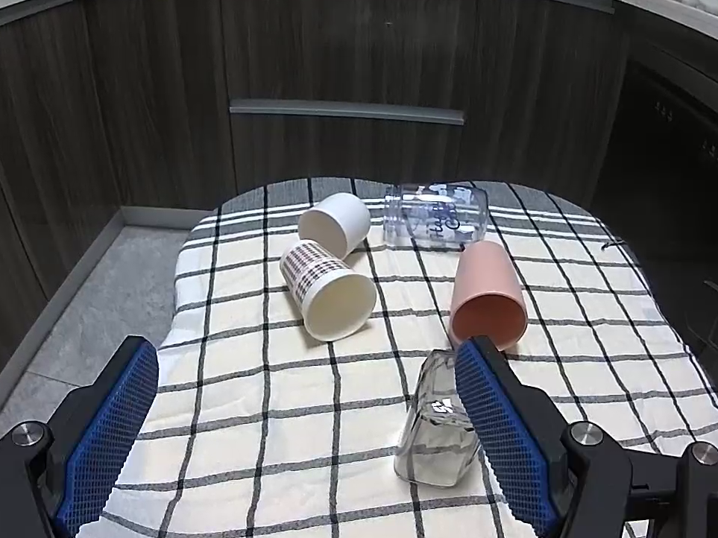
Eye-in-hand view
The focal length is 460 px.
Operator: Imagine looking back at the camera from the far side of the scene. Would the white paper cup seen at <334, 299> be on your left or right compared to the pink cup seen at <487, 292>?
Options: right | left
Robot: right
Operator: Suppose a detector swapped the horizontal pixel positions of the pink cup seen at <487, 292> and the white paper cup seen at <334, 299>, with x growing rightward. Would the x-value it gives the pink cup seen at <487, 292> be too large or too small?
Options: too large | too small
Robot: too small
